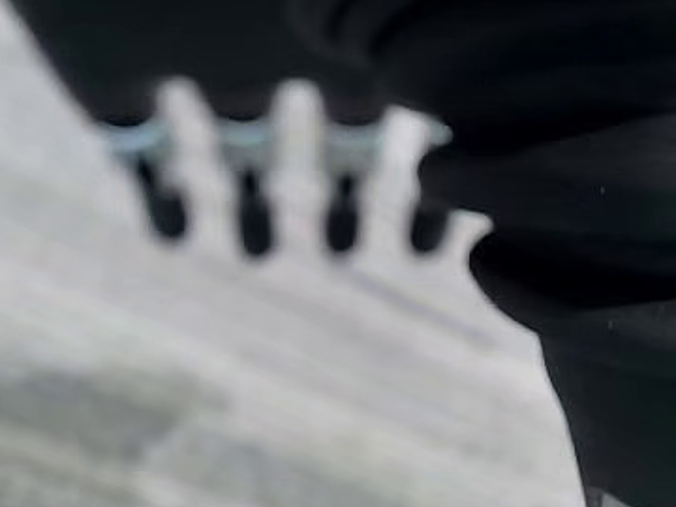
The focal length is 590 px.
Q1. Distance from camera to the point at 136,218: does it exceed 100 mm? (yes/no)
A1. yes

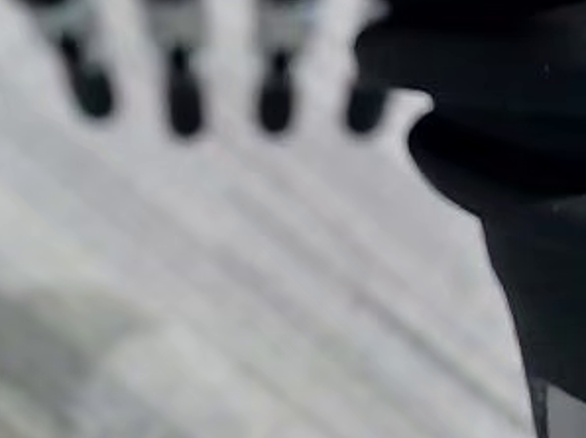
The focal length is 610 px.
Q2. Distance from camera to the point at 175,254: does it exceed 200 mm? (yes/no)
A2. yes

